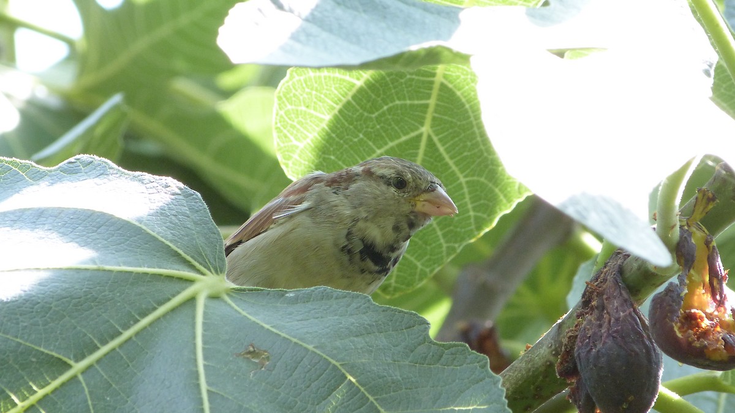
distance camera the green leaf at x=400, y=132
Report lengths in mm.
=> 493 millimetres
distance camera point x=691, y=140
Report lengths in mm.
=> 323 millimetres
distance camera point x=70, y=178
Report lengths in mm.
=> 410 millimetres
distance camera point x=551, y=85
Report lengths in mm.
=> 331 millimetres
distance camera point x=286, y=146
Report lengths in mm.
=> 497 millimetres
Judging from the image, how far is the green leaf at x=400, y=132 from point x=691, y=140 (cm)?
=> 18.4 centimetres
